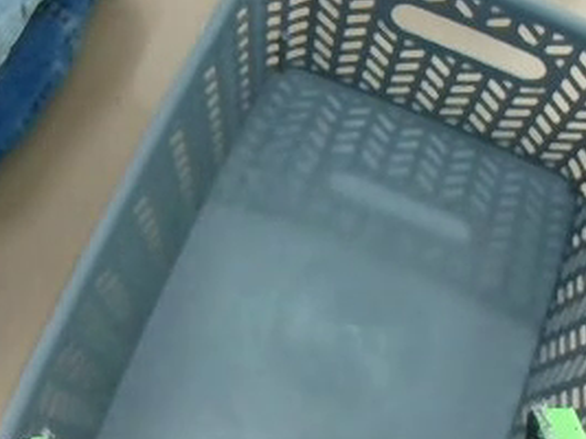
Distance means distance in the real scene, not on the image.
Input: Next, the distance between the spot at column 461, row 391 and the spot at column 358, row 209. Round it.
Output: 5 inches
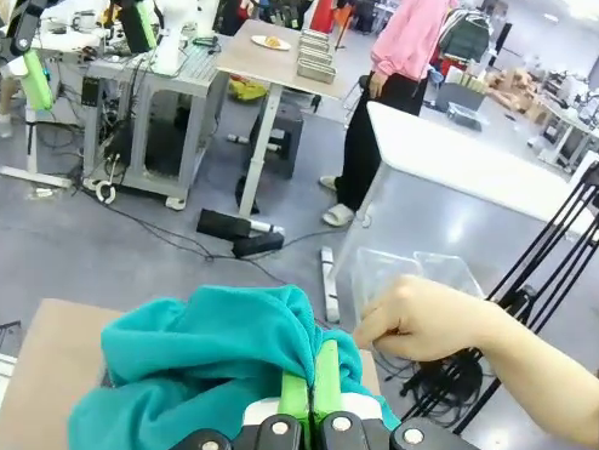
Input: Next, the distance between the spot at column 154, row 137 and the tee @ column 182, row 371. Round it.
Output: 99 inches
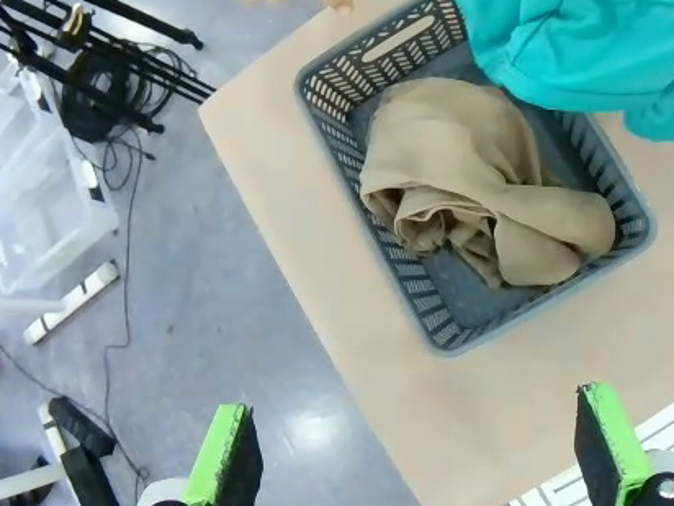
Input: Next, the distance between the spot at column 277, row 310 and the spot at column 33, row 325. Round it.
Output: 39 inches
